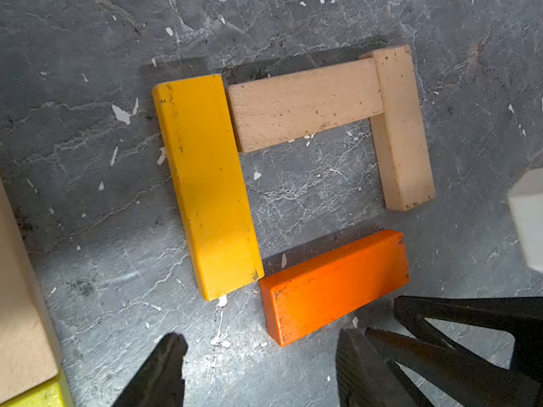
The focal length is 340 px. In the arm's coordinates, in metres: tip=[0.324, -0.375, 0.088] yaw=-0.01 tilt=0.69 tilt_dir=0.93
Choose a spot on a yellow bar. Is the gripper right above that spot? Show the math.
Yellow bar: pixel (204, 184)
Where the gripper would land: (202, 298)
Gap right in the image ≈ 0.000 m
Gap up in the image ≈ 0.046 m
Image right, in the arm's axes = (cos(yaw), sin(yaw)) = (cos(-0.01), sin(-0.01)) = (1.000, -0.010)
Image up, in the arm's axes = (-sin(yaw), cos(yaw)) = (0.010, 1.000)
Move = gap right × image right + gap up × image up = 0.000 × (1.000, -0.010) + 0.046 × (0.010, 1.000) = (0.000, 0.046) m
New position = tip + move = (0.324, -0.375) + (0.000, 0.046) = (0.324, -0.329) m
Distance to move = √(0.000² + 0.046²) = 0.046 m
Lined up (within 0.02 m)? 0.046 ≥ 0.02, so no
